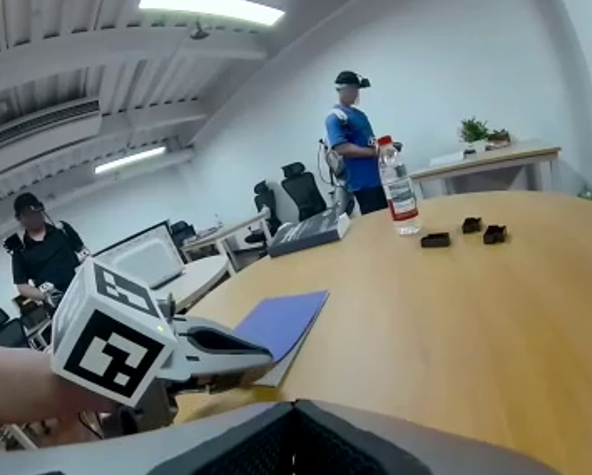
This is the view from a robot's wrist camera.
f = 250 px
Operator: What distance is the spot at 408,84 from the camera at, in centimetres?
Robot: 227.4 centimetres
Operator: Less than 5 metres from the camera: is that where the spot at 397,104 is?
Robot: Yes
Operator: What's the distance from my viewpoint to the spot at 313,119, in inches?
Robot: 121.8 inches
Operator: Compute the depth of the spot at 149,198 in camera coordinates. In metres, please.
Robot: 4.734 metres
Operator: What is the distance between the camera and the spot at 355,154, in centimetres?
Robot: 183.8 centimetres
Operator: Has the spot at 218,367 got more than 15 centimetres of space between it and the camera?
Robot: Yes
